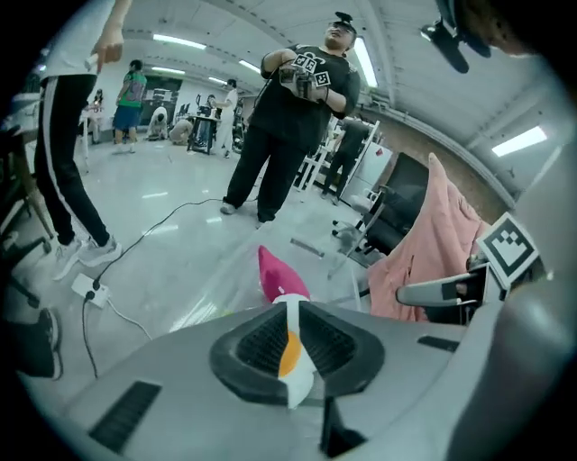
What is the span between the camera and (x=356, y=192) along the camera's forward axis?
2798 mm

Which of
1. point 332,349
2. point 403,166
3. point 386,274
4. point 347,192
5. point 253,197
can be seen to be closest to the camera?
point 332,349

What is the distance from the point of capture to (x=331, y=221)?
172.0cm

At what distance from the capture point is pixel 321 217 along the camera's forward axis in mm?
1719

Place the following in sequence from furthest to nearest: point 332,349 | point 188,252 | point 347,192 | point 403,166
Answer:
point 347,192 → point 403,166 → point 188,252 → point 332,349

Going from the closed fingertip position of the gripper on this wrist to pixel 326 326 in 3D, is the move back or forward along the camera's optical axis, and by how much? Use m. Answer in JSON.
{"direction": "back", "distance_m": 0.040}

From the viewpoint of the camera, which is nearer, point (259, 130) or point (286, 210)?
point (259, 130)

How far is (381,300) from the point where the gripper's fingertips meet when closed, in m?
0.438

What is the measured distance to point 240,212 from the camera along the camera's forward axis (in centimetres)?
111.2

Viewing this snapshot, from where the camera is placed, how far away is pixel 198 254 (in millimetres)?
644

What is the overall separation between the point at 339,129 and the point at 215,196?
3.186m

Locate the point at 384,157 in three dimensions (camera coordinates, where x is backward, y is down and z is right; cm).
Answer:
(-225.9, -157.4, 193.7)

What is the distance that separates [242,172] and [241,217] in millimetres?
359

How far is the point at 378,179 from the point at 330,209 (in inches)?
57.25

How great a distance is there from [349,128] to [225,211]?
2.392 metres

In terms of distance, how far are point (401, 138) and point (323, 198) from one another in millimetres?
2565

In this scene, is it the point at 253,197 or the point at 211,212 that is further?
the point at 253,197

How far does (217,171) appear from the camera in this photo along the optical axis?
1.694m

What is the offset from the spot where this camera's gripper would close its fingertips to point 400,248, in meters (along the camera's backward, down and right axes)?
(-0.299, 0.004, 0.388)

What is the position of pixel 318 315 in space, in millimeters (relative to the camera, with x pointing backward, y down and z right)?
(-80, 54, 18)

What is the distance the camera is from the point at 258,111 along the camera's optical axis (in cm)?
64.0

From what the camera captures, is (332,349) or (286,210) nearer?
(332,349)

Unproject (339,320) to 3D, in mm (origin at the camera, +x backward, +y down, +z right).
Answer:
(-69, 52, 29)

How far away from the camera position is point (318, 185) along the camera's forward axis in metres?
3.298

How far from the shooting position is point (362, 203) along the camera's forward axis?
1.192 metres

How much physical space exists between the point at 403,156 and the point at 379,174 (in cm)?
209.4

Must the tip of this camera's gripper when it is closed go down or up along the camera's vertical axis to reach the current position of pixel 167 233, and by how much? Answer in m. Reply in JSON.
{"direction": "up", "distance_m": 0.050}
